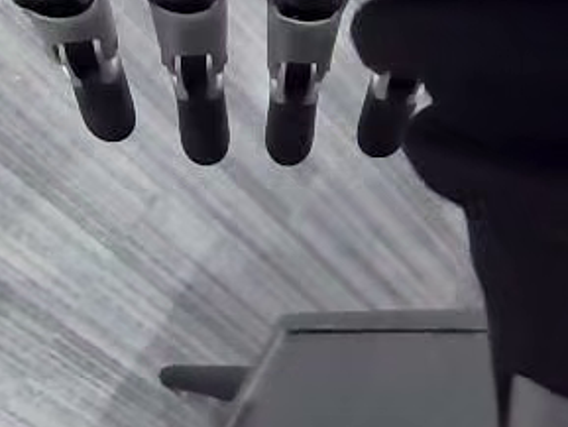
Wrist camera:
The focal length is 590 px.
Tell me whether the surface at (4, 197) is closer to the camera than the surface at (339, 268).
yes

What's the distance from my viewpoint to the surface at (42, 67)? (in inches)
Depth: 25.1 in.

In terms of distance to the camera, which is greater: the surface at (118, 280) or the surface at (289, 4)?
It's the surface at (118, 280).

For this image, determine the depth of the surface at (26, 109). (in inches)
Looks like 24.7 in.

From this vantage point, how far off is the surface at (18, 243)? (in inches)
It's about 24.2 in away.

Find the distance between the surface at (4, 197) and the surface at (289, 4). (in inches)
About 22.3 in, straight-line.

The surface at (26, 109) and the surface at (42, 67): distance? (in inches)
Estimated: 1.9 in.

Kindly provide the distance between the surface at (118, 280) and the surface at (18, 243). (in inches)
Somewhere around 4.3 in.

